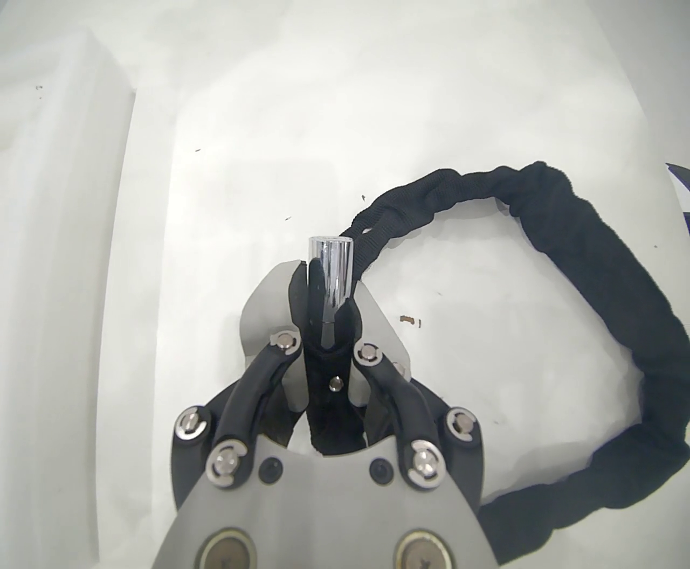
Of the two, the chrome cylinder at (x=330, y=276) and pixel (x=146, y=75), which one is farther back?
Pixel (x=146, y=75)
Of the two, pixel (x=197, y=232) and pixel (x=362, y=456), which one is farther back?
Pixel (x=197, y=232)
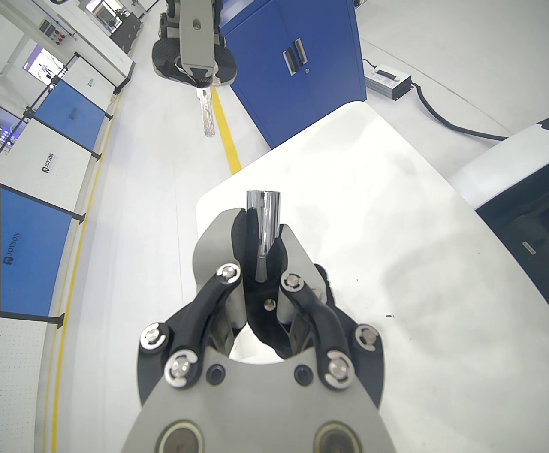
Of the two, pixel (x=207, y=159) and pixel (x=282, y=338), which one is farther back?
Pixel (x=207, y=159)
Of the two, pixel (x=137, y=161) and pixel (x=396, y=421), which one is farther back?
Pixel (x=137, y=161)
